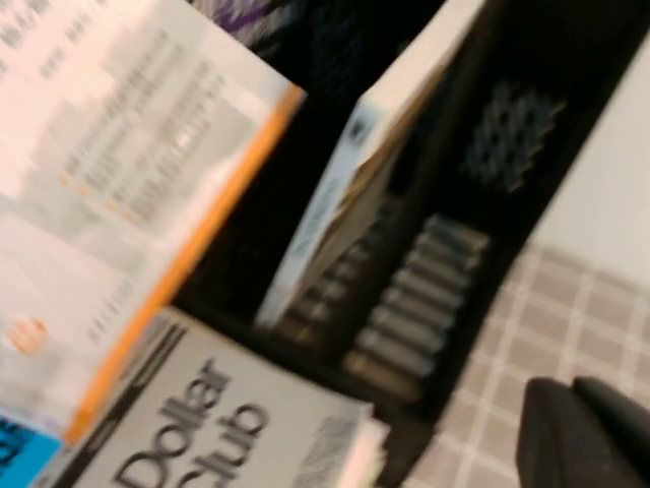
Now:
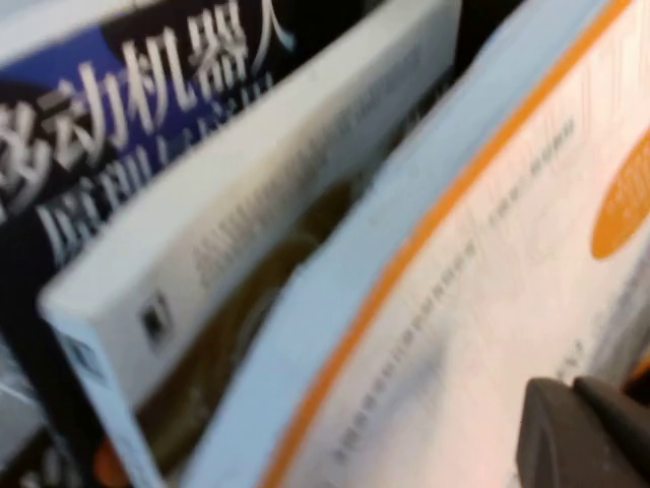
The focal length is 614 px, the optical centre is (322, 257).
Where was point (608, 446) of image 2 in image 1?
on the gripper
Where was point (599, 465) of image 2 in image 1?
on the gripper
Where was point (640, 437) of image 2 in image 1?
on the gripper
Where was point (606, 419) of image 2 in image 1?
on the gripper
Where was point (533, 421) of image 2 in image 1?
on the gripper
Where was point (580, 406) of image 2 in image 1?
on the gripper
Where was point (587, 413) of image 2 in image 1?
on the gripper
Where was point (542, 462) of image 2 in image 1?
on the gripper
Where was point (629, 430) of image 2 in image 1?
on the gripper
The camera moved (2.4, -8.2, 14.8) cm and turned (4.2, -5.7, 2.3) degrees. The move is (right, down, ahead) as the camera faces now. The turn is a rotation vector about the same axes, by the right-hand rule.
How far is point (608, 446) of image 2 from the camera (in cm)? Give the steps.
In image 1: it moves with the camera, so can't triangulate
Depth by eye ≈ 8.8 cm
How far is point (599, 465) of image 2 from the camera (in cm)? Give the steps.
In image 1: it moves with the camera, so can't triangulate
Depth by eye ≈ 8.3 cm
